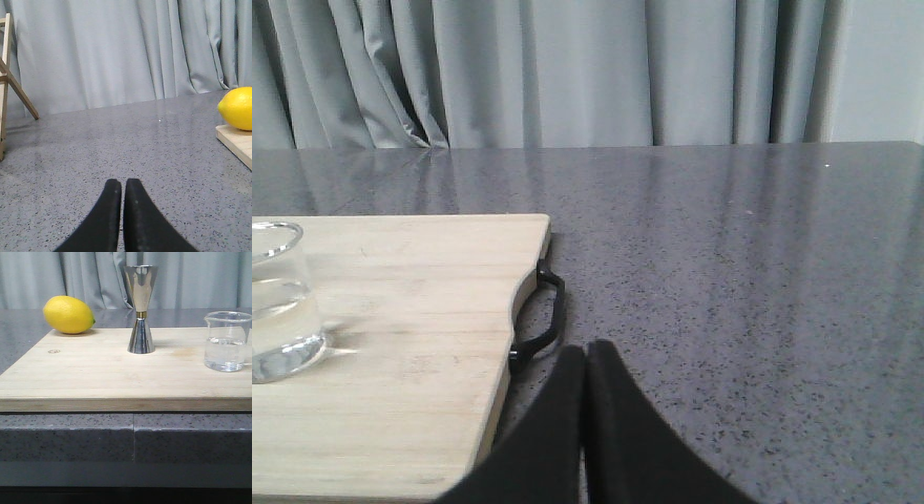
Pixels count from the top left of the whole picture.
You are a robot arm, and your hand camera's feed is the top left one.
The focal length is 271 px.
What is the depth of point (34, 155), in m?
0.491
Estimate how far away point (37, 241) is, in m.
0.268
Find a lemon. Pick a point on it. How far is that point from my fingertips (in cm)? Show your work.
Where the fingertips would meet: pixel (122, 198), depth ≈ 11.6 cm
Lemon: pixel (251, 108), depth ≈ 37.4 cm
Forward = object depth − fingertip depth = 37.4 − 11.6 = 25.8 cm
Right of the fingertips ≈ 17.5 cm
Down from the fingertips ≈ -5.0 cm
Straight-line distance = √(forward² + right² + down²) = √(25.8² + 17.5² + (-5.0)²) = 31.6 cm
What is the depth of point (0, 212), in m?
0.326
